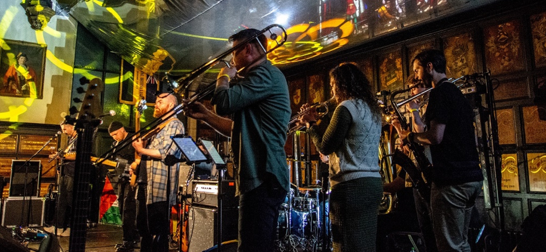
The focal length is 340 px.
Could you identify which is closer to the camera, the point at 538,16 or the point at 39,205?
the point at 538,16

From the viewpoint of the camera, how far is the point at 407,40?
679 centimetres

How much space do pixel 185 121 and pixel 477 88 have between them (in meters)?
8.58

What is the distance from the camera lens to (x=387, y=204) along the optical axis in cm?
381

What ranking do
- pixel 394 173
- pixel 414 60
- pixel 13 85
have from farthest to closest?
pixel 13 85 → pixel 394 173 → pixel 414 60

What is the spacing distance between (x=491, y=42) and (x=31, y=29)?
459 inches

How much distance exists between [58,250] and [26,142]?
347 inches

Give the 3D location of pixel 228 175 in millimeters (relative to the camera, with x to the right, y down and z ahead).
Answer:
(-992, 1102, 7594)

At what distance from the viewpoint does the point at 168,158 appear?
3.03 m

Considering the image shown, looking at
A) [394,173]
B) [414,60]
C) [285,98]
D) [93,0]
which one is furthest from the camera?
[93,0]

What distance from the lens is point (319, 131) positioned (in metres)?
2.57

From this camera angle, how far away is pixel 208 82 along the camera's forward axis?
9434 mm

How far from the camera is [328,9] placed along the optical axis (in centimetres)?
545

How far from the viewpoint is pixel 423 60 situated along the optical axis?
2837 millimetres

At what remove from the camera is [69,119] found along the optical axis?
247 cm

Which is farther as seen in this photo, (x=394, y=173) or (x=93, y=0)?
(x=93, y=0)

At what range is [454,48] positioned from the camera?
612 centimetres

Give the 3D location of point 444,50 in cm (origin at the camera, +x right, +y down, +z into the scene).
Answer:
(314, -139, 625)

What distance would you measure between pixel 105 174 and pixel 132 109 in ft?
7.60

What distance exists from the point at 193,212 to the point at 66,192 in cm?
420

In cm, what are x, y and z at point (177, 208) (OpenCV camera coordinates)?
(-162, 141, 587)

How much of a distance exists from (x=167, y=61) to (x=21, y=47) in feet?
15.2

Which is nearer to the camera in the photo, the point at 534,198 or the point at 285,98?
the point at 285,98
